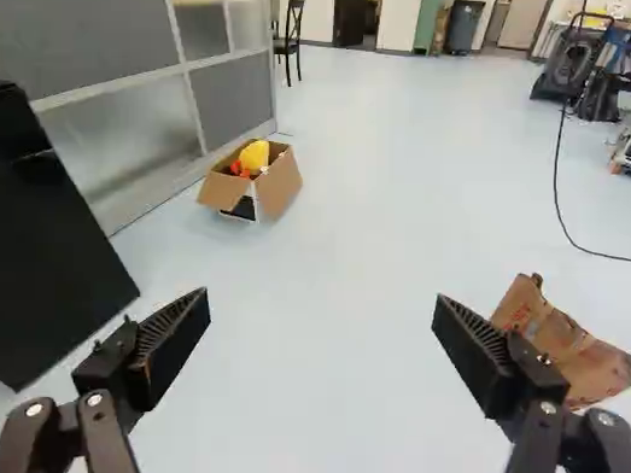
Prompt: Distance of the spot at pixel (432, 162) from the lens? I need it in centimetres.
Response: 221.6 centimetres or so.

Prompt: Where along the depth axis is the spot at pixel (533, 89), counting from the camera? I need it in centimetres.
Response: Depth: 357.8 centimetres.

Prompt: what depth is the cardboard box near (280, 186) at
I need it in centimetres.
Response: Around 162.5 centimetres.

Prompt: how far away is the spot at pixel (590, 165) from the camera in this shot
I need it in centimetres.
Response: Looks like 223.2 centimetres.

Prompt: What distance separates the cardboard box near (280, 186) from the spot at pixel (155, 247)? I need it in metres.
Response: Looks like 0.717 metres.

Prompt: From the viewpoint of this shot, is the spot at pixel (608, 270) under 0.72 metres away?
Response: nope

